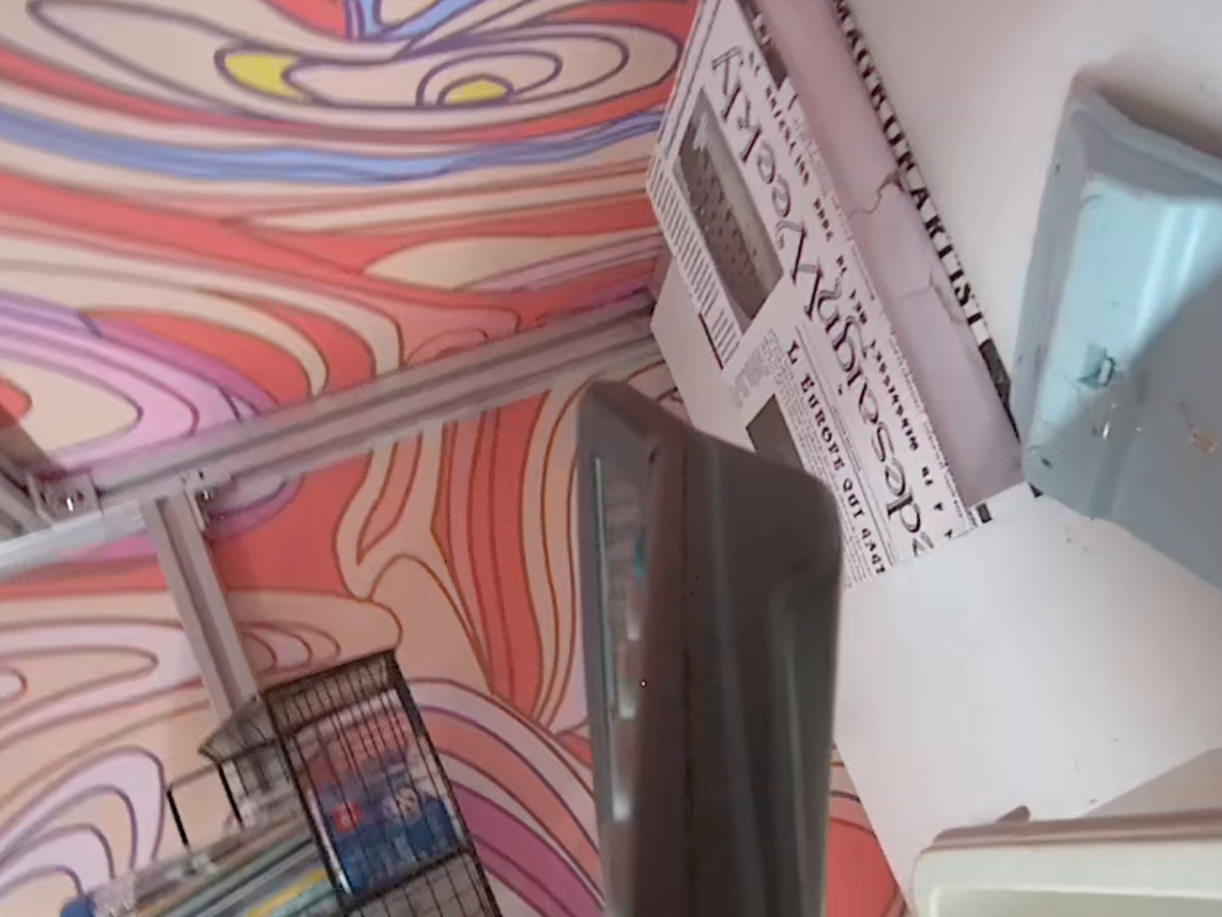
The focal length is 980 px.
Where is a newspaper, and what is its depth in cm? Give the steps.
Location: (745, 203)
Endpoints: (683, 57), (902, 562)
Apparent size = √((902 - 683)² + (562 - 57)²) = 550 px
True size ≈ 25.1 cm
Distance from the camera = focal length × true size / apparent size = 980 × 25.1 / 550 = 44.7 cm
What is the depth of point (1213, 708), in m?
0.38
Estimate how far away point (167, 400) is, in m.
0.64
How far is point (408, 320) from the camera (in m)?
0.68
